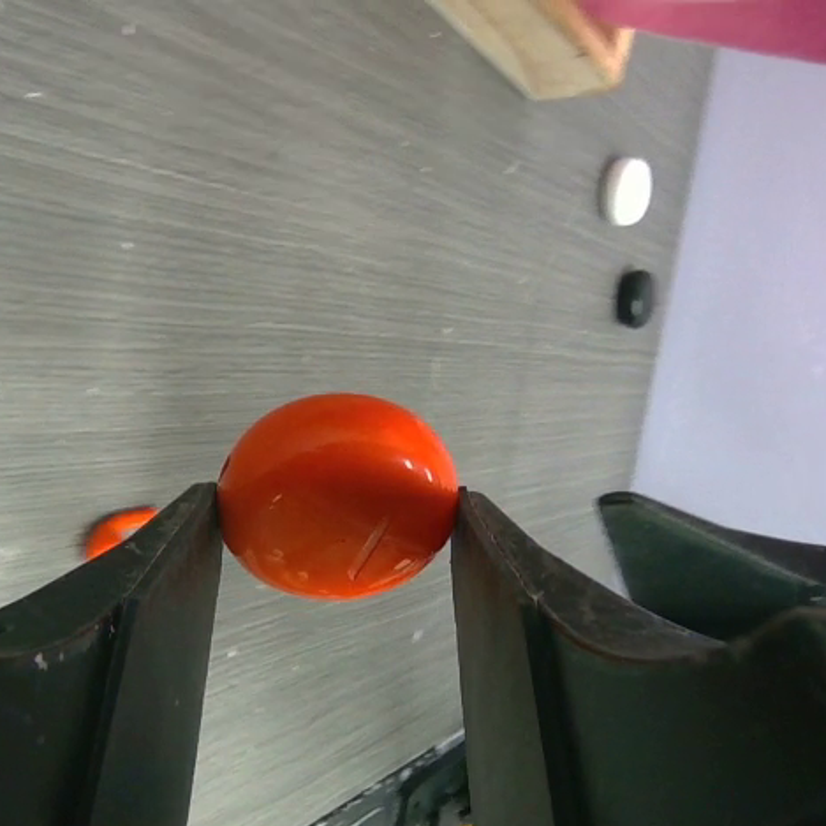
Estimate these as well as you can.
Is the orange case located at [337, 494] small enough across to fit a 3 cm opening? no
